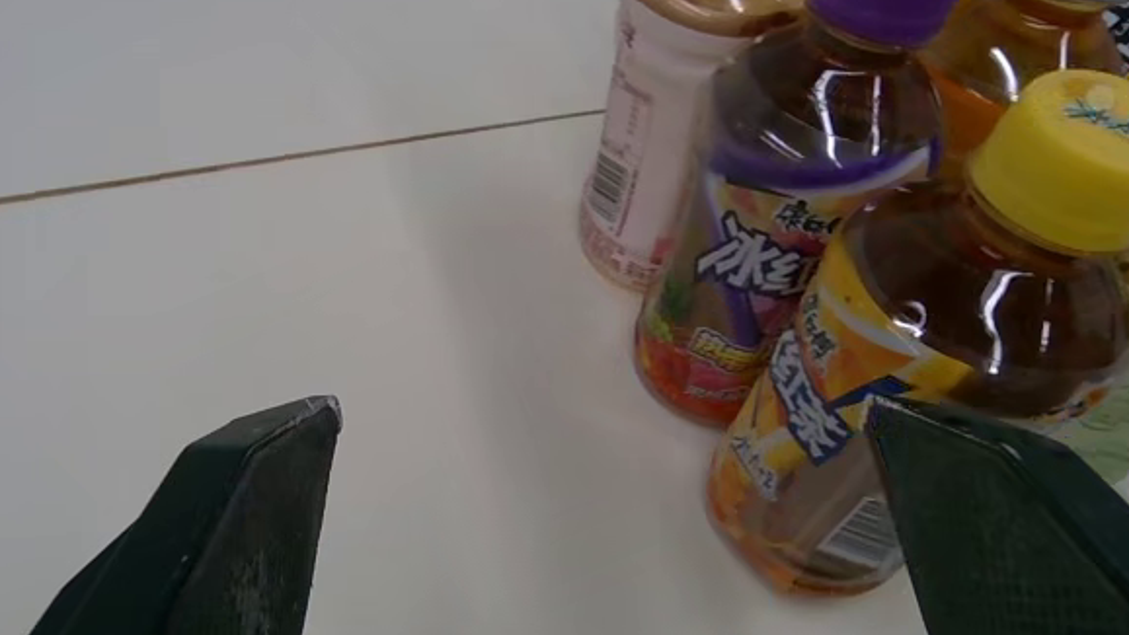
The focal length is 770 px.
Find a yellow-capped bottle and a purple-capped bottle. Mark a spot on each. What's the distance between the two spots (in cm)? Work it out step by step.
Yellow-capped bottle: pixel (973, 291), depth ≈ 13.9 cm
Purple-capped bottle: pixel (821, 119), depth ≈ 17.4 cm
Gap across the image ≈ 4.4 cm
Depth gap = 17.4 - 13.9 = 3.5 cm
Distance = √(gap across the image² + depth gap²) = √(4.4² + 3.5²) = 5.6 cm
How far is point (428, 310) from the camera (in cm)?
29.3
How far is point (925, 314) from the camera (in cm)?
14.2
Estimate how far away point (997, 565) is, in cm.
7.4
